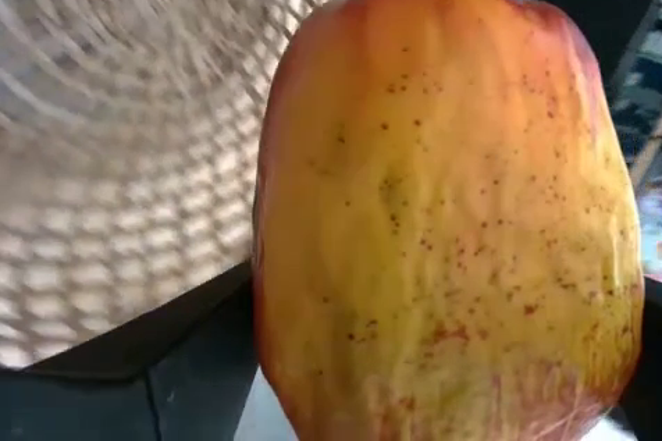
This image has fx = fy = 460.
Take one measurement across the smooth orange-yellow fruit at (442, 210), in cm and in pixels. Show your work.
True span: about 6.4 cm
Edge pixels: (255, 210), (636, 210)
Span in pixels = 636 - 255 = 381 px
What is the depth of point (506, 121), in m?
0.069
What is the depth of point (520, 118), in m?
0.069
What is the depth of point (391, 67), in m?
0.068
